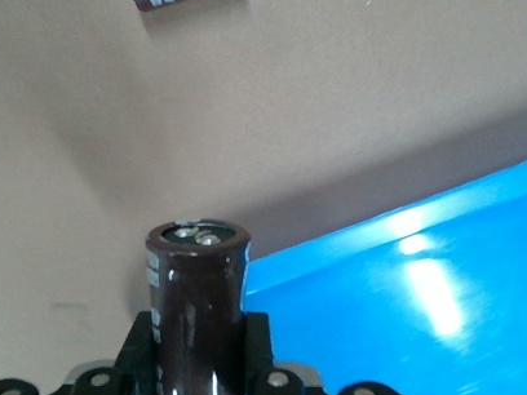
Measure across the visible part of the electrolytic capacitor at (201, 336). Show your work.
Real span ≈ 2.5 cm
Edges: (154, 336), (243, 336)
Span in pixels = 243 − 154 = 89 px
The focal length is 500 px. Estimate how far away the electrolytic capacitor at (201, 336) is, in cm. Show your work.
Depth = focal length × real span / span in pixels = 500 × 2.5 / 89 = 14.0 cm
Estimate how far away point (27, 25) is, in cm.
22.0
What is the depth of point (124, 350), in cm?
13.6
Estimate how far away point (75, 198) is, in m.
0.243
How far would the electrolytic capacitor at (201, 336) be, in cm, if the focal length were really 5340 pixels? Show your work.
Depth = focal length × real span / span in pixels = 5340 × 2.5 / 89 = 150.0 cm
